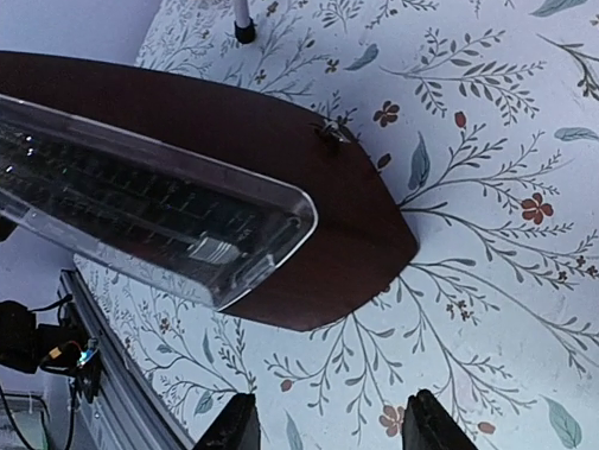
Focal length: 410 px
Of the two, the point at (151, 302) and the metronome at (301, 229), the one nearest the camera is the metronome at (301, 229).
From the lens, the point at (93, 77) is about 13 centimetres away.
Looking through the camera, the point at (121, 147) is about 12 centimetres away.
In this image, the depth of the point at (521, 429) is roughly 14 centimetres.
